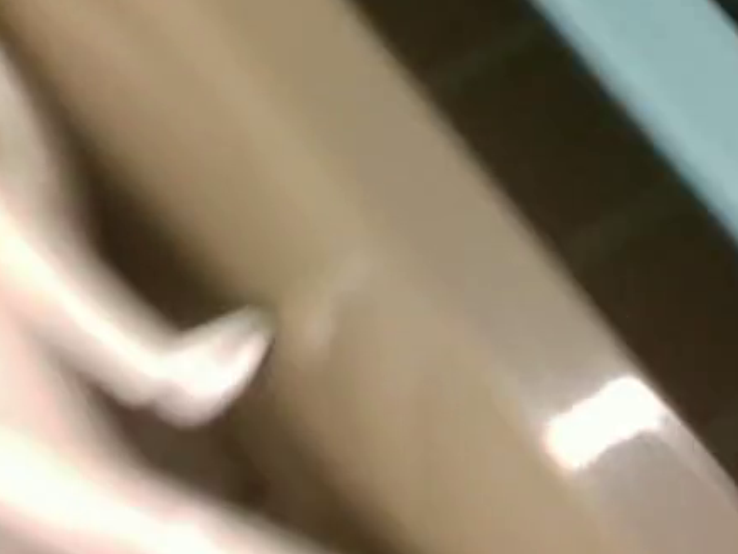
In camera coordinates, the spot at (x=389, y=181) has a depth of 15.9 centimetres.
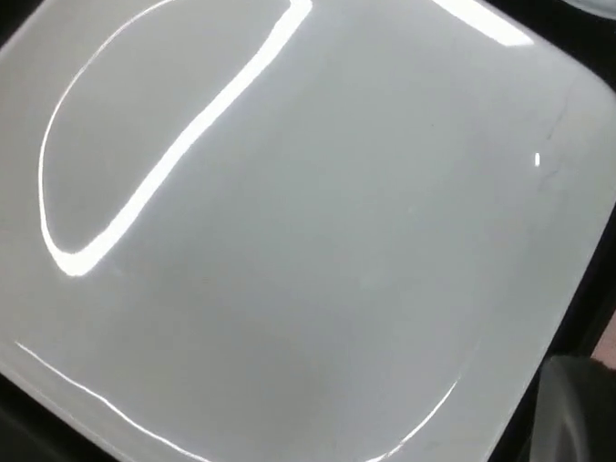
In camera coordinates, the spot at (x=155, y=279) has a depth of 31.4 centimetres.
